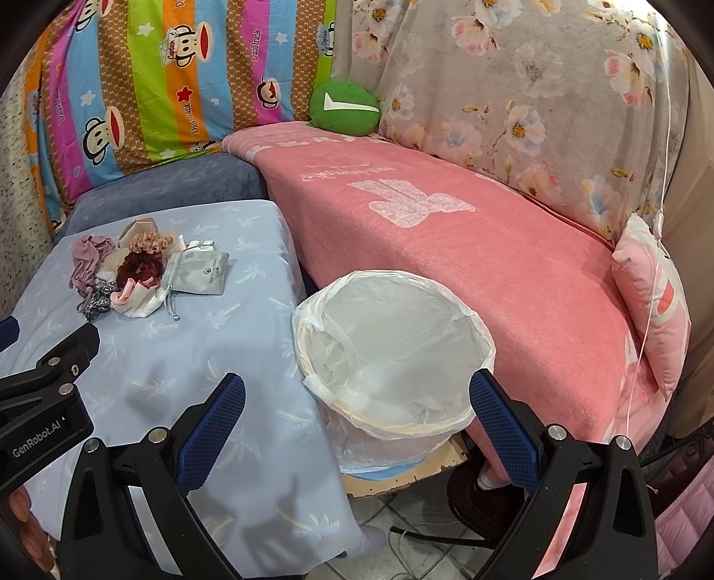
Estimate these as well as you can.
Quick check: how far is the pink blanket at (x=469, y=249) from the green cushion at (x=346, y=106)? In mm, please. Digits only. -> 1057
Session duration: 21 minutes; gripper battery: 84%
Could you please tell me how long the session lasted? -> 21 minutes
Nearer to camera: the green cushion at (x=346, y=106), or the spot at (x=456, y=80)? -> spot at (x=456, y=80)
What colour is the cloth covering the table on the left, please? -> Light blue
What's the distance to the white bag at (x=389, y=352) from the camera position? In mm, please. Digits only. -> 491
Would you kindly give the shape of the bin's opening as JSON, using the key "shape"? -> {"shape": "round"}
Guess how far the pink blanket at (x=469, y=249) is from the lens. In mm, please. Digits only. -> 452
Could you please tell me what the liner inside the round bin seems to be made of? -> Thin plastic
